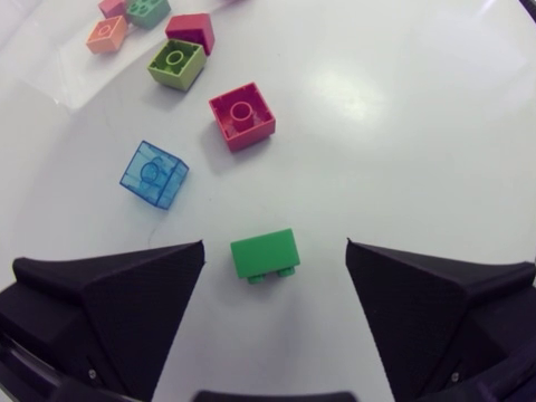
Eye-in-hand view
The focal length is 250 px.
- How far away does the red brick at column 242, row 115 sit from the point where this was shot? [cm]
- around 15.7 centimeters
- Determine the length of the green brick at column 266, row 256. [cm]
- around 3.1 centimeters
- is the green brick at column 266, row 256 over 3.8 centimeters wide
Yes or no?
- no
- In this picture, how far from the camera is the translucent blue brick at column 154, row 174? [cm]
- around 14.0 centimeters
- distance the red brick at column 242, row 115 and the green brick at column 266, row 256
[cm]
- around 8.9 centimeters
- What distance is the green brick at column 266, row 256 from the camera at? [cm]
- around 12.1 centimeters
